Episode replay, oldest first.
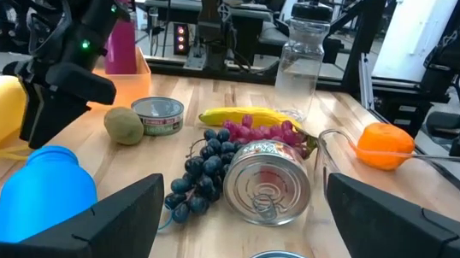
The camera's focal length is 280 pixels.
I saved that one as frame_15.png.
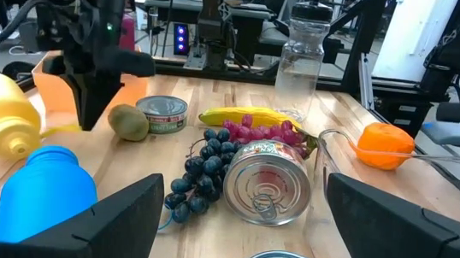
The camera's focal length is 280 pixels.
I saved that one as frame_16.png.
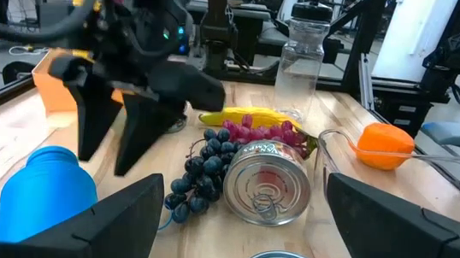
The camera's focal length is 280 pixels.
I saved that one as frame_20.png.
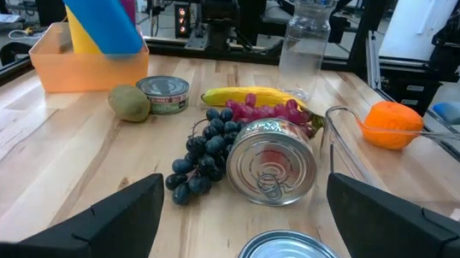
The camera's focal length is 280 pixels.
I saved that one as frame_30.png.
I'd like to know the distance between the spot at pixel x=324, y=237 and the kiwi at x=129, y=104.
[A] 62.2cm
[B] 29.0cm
[B]
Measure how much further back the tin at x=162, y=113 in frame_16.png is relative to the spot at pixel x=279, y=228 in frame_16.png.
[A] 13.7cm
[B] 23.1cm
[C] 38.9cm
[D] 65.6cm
[A]
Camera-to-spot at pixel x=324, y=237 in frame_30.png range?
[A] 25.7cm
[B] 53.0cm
[A]
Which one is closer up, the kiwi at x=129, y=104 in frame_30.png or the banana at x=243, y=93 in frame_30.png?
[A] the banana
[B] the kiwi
[B]
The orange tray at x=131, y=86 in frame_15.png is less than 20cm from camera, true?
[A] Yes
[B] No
[B]
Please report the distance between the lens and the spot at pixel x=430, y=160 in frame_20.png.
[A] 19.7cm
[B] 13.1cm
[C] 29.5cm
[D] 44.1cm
[D]
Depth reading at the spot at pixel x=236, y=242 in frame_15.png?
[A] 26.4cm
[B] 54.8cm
[A]
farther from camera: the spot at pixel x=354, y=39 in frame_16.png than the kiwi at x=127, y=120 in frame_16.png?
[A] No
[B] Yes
[B]
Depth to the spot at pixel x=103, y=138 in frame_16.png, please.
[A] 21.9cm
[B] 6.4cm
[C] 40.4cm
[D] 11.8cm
[C]
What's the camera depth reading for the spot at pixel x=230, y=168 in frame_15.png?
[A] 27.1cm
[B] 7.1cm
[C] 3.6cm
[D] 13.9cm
[A]
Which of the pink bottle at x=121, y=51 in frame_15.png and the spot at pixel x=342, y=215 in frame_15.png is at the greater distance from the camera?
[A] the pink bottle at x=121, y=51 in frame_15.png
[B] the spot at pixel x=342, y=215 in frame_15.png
[A]
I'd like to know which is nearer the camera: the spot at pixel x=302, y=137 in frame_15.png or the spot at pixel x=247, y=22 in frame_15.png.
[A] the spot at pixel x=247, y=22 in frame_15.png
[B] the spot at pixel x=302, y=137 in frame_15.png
[B]
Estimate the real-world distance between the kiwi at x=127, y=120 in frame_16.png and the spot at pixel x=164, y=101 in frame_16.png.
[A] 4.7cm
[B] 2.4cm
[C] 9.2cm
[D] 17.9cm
[C]
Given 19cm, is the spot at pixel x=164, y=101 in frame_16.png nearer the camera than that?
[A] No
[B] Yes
[A]
